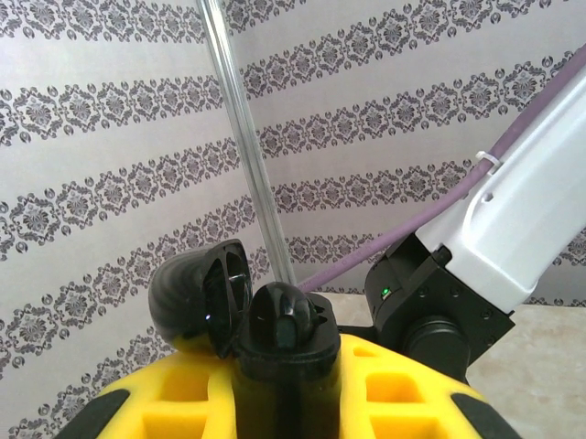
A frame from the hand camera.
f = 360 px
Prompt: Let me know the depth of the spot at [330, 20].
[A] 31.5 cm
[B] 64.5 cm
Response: B

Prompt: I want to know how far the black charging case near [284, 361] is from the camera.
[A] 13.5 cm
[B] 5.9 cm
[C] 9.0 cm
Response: B

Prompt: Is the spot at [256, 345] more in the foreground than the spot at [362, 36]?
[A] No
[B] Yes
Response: B

